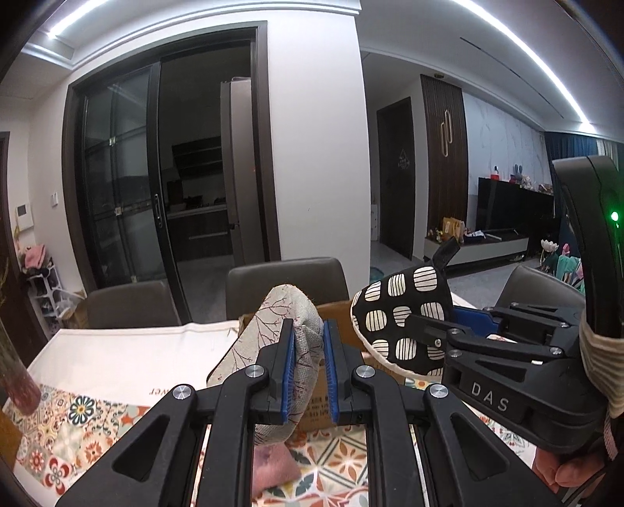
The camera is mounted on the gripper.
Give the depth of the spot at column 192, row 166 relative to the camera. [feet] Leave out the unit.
10.0
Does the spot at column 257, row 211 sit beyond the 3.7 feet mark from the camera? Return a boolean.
true
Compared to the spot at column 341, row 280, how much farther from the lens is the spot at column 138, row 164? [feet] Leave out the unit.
1.4
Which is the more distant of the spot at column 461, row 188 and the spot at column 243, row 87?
spot at column 461, row 188
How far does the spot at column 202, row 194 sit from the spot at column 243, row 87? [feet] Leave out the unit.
7.7
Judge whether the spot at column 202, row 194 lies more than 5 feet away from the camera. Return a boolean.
true
